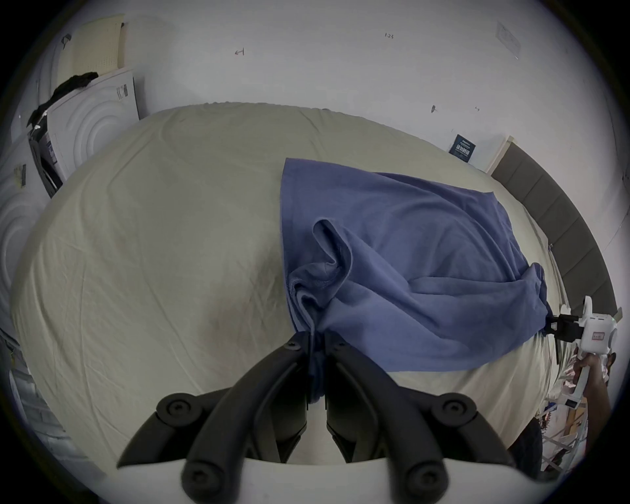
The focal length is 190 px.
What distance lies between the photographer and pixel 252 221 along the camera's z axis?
0.20 metres

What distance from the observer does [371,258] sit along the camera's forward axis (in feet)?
0.54

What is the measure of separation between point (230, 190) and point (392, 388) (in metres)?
0.26

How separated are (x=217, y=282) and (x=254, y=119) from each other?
505 millimetres

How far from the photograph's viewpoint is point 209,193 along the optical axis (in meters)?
0.22

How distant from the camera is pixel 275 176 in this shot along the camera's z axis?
0.855 feet

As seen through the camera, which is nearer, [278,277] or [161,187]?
[278,277]

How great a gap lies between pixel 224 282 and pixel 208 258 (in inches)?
1.35

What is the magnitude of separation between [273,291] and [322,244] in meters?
0.06

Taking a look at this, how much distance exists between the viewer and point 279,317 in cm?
15.0

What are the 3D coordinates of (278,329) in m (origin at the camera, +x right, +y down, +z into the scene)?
(-0.030, 0.063, 0.144)

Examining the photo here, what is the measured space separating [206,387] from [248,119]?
0.59 m

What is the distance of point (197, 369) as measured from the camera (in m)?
0.11

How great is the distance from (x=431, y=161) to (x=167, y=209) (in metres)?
0.68

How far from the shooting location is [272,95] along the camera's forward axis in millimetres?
660

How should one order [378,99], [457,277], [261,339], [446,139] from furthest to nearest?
1. [446,139]
2. [378,99]
3. [457,277]
4. [261,339]

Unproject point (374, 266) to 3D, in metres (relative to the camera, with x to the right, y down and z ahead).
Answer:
(0.053, 0.012, 0.161)

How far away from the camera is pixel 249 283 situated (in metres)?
0.16

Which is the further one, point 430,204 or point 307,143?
point 307,143

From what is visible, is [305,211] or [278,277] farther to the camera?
[305,211]

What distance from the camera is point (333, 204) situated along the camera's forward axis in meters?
0.23

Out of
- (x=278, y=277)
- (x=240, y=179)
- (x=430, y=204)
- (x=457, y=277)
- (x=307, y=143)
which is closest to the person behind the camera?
(x=278, y=277)

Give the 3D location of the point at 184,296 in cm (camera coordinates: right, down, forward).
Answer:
(-12.0, 4.0, 14.1)
